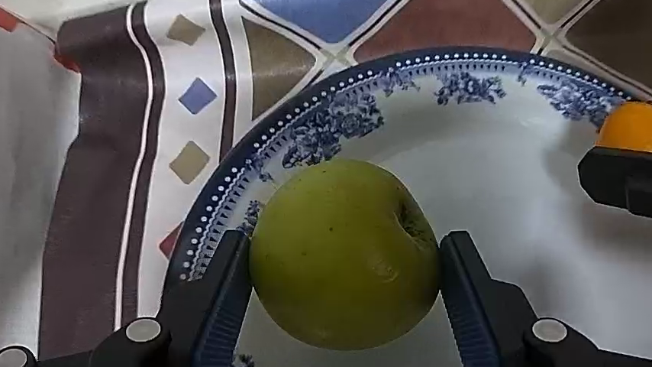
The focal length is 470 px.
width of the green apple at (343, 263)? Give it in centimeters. 4 centimeters
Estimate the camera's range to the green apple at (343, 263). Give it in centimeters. 9 centimeters
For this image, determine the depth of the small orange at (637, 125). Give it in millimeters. 131 millimeters
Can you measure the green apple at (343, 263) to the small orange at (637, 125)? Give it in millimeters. 107 millimeters
